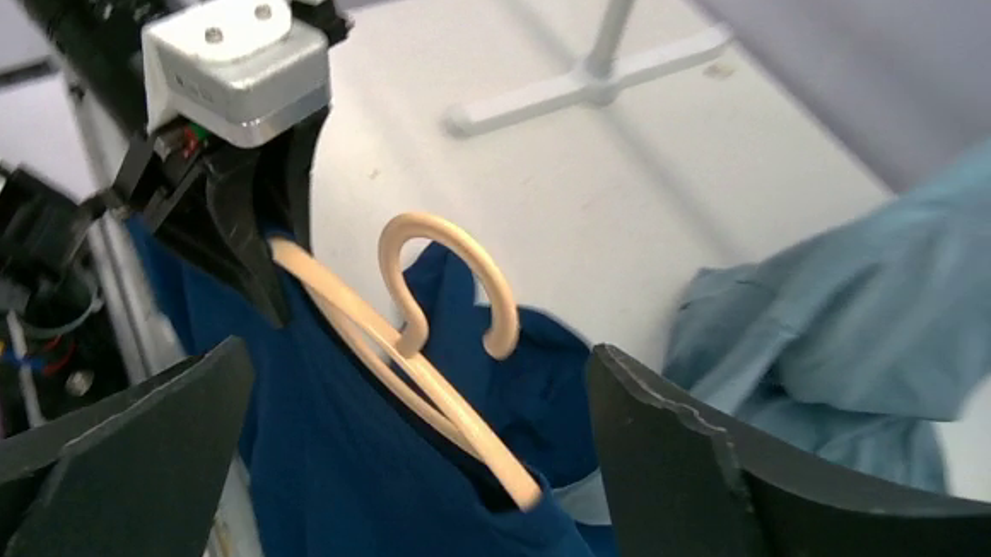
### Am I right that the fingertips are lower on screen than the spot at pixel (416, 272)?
yes

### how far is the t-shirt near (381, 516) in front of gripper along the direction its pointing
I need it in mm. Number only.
48

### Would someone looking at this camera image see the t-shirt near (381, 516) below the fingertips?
yes

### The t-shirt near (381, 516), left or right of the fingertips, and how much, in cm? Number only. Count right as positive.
-2.8

